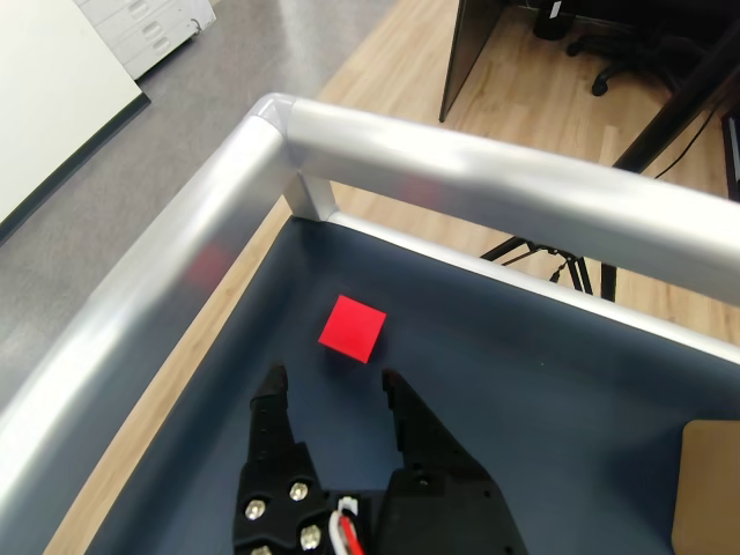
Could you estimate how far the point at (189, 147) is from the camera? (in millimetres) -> 1172 mm
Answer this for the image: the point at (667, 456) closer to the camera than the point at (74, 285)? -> yes
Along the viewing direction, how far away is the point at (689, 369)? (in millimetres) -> 150 mm
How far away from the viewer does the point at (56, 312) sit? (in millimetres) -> 1018 mm
